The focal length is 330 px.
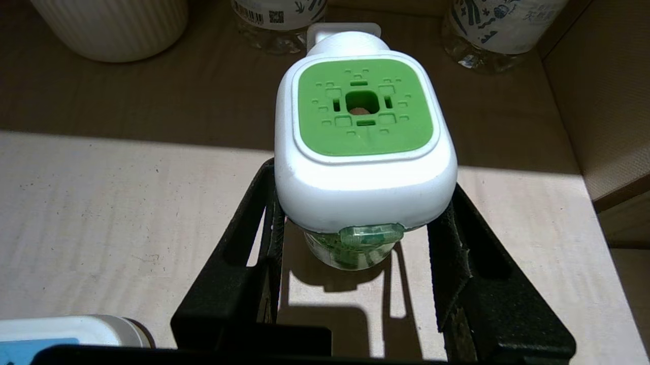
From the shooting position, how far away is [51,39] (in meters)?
0.25

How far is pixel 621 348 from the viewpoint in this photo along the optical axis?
16.7cm

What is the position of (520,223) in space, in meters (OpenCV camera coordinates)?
(0.118, 0.024, 0.199)

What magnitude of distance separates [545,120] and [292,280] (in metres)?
0.21

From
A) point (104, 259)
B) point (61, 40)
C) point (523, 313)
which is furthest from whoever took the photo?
point (61, 40)

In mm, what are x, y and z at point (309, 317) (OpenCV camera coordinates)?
(-9, 69, 169)

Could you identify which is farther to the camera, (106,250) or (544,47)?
(544,47)

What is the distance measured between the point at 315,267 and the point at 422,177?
4.60 inches

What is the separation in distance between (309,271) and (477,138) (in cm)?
14.7

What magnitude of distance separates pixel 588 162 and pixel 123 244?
0.29m

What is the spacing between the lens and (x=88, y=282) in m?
0.17

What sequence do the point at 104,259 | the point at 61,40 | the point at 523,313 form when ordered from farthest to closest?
the point at 61,40 > the point at 104,259 > the point at 523,313

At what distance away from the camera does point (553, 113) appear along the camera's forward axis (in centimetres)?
24.3

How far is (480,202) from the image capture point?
0.667 ft

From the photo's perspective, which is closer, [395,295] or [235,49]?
[395,295]

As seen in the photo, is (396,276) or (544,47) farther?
(544,47)

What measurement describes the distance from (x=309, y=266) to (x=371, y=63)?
4.78 inches

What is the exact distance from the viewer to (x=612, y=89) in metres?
0.20

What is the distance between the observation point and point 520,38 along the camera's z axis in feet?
0.73

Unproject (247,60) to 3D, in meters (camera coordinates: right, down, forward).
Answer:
(-0.060, -0.094, 0.249)

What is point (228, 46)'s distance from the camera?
0.25 meters

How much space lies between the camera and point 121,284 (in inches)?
6.65

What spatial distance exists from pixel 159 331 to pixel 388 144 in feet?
0.49
